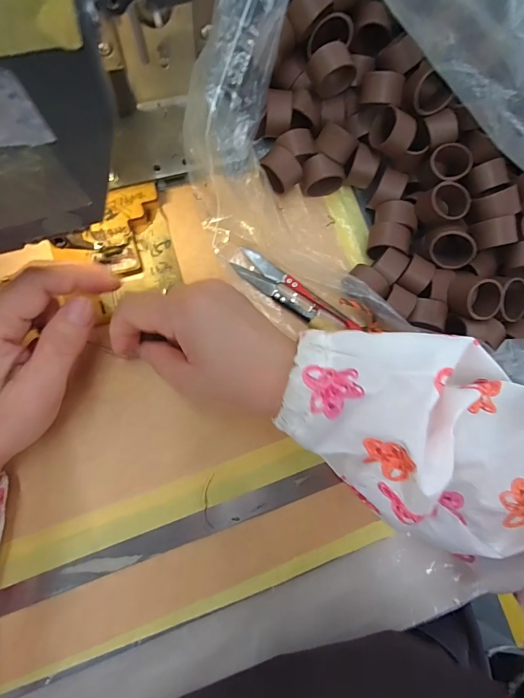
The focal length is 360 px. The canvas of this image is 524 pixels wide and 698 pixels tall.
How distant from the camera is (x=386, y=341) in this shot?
0.580ft

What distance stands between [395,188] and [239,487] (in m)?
0.23

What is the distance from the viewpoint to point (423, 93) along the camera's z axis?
25.3 cm

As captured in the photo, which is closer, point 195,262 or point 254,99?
point 254,99

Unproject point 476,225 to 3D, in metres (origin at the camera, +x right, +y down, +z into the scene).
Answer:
(0.146, -0.084, 0.242)

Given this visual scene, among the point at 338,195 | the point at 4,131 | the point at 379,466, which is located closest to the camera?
the point at 4,131

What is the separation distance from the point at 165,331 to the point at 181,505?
0.395 feet

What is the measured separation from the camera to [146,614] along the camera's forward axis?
0.22 m

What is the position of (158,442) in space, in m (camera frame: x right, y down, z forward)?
(-0.068, 0.062, 0.234)

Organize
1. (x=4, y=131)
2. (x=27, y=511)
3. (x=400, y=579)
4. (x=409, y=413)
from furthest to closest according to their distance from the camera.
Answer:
(x=400, y=579)
(x=27, y=511)
(x=409, y=413)
(x=4, y=131)

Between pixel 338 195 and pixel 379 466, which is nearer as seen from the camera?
pixel 379 466

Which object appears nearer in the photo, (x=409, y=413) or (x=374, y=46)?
(x=409, y=413)

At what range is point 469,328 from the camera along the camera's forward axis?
24.1cm

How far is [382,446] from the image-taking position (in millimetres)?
178

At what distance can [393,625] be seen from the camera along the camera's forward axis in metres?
0.24

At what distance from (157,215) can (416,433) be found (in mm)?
220

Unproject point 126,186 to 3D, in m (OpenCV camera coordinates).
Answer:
(-0.093, -0.111, 0.244)

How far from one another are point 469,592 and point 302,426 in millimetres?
198

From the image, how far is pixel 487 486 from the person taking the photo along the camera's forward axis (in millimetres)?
180

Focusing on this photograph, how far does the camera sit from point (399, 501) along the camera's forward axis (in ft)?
0.61

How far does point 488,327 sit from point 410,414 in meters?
0.13

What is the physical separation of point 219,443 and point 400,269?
6.76 inches

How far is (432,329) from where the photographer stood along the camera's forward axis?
246 millimetres
